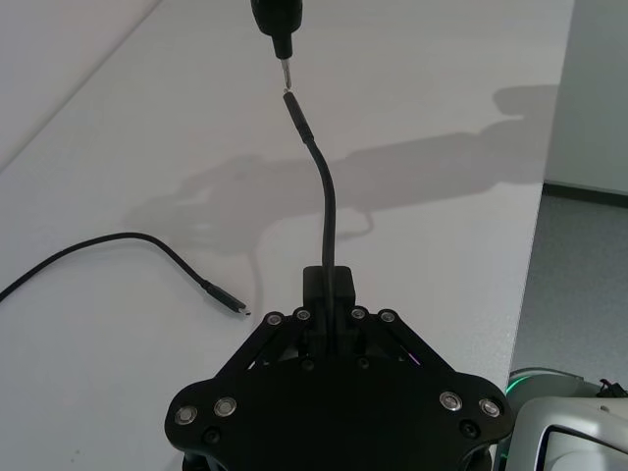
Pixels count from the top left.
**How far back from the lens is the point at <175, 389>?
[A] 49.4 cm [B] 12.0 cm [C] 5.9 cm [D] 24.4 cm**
[D] 24.4 cm

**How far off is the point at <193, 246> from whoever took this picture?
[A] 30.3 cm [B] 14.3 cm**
[A] 30.3 cm

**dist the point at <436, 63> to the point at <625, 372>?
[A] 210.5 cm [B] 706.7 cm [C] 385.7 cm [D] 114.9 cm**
[D] 114.9 cm

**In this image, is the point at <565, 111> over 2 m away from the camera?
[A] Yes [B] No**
[B] No

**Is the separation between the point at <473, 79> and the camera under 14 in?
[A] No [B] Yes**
[A] No

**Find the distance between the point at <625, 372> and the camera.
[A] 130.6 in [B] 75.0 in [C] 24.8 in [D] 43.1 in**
[D] 43.1 in

